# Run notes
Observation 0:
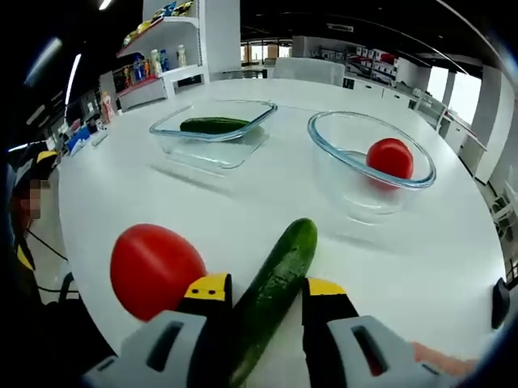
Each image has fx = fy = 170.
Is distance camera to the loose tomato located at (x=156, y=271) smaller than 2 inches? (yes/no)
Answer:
no
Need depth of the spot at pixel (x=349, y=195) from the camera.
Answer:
7.3 inches
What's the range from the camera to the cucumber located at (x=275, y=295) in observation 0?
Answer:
3.3 inches
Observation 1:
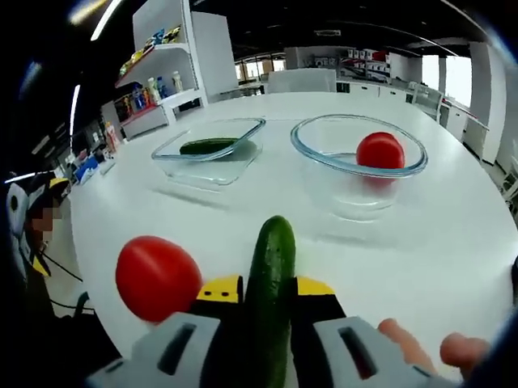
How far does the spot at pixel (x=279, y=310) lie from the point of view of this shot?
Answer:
3.2 inches
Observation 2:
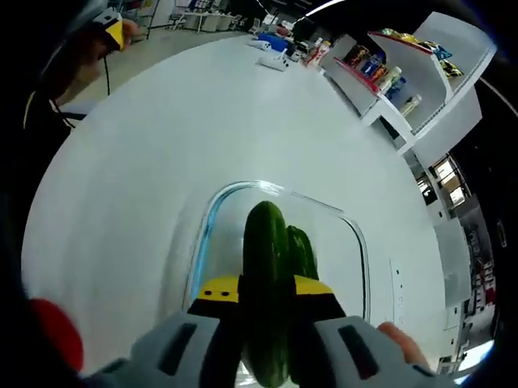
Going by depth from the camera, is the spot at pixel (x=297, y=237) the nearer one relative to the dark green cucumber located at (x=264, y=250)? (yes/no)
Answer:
no
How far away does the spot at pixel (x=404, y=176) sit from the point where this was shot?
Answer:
22.3 inches
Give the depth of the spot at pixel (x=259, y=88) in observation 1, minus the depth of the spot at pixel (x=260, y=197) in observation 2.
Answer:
80.3 inches
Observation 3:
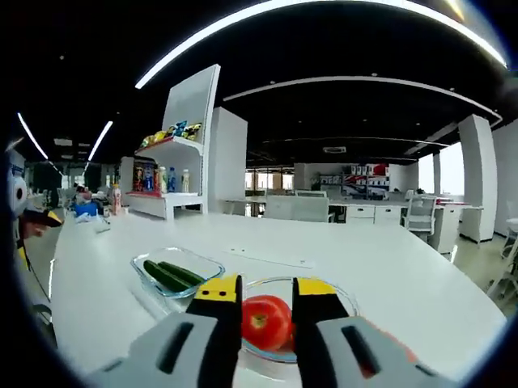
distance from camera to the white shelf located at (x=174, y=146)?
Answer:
41.5 inches
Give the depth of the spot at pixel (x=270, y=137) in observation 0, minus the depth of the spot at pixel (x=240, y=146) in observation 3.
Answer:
-128.2 inches
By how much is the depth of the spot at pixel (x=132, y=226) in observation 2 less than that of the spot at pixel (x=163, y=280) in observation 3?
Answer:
5.4 inches
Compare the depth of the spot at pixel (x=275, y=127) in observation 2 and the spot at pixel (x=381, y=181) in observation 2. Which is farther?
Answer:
the spot at pixel (x=381, y=181) in observation 2
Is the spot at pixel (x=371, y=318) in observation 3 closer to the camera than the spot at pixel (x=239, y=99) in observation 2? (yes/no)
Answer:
yes
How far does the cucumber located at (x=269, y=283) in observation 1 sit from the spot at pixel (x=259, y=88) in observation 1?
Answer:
106.9 inches
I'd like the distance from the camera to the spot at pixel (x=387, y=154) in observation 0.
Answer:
6.4 inches
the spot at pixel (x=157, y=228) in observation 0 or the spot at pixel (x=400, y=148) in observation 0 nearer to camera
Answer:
the spot at pixel (x=157, y=228) in observation 0
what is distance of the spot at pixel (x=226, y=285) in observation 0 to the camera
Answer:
3.3 inches
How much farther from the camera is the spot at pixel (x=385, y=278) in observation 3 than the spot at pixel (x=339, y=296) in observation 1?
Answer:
7.6 inches
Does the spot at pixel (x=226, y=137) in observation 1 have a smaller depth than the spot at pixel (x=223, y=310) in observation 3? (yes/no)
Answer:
no
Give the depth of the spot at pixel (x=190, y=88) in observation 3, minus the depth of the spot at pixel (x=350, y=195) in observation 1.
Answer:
42.9 inches
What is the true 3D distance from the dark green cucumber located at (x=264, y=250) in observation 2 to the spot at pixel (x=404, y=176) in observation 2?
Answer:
29.6 inches
